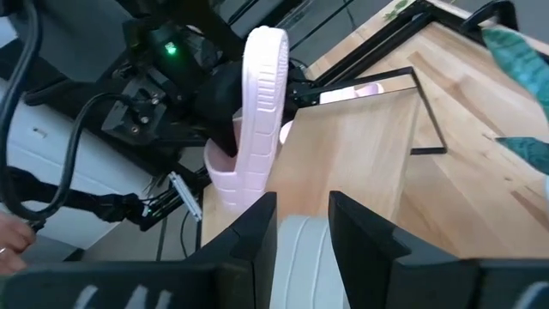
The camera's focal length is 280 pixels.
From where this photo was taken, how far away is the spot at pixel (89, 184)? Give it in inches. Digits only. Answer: 108.4
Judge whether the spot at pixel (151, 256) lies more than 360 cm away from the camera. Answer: No.
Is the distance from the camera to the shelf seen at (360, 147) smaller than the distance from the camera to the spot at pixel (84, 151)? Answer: Yes.
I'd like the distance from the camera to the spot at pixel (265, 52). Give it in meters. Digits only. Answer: 0.220
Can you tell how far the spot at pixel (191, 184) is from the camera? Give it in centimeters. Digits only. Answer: 80.6
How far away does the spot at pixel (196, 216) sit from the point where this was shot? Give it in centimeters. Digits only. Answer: 76.4
